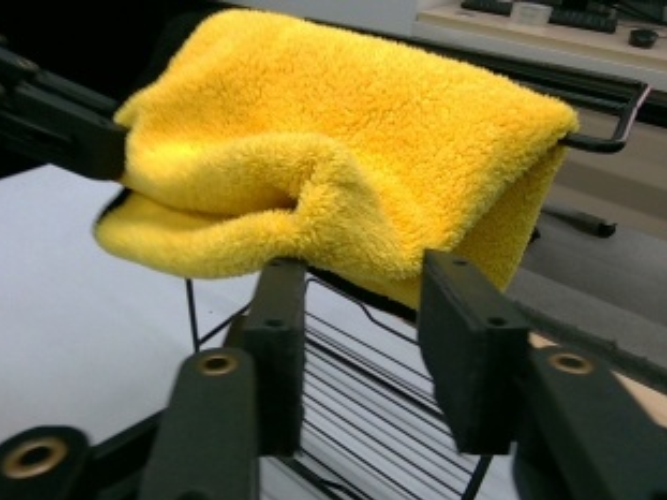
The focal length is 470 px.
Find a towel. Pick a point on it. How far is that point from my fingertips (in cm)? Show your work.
Where the fingertips would meet: at (359, 293), depth ≈ 11.2 cm
Towel: at (359, 110), depth ≈ 14.5 cm
Forward = object depth - fingertip depth = 14.5 - 11.2 = 3.3 cm
Right of the fingertips ≈ 0.3 cm
Down from the fingertips ≈ -5.4 cm
Straight-line distance = √(forward² + right² + down²) = √(3.3² + 0.3² + (-5.4)²) = 6.3 cm
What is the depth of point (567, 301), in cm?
145.4
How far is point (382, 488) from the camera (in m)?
0.318
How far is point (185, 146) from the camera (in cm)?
16.3
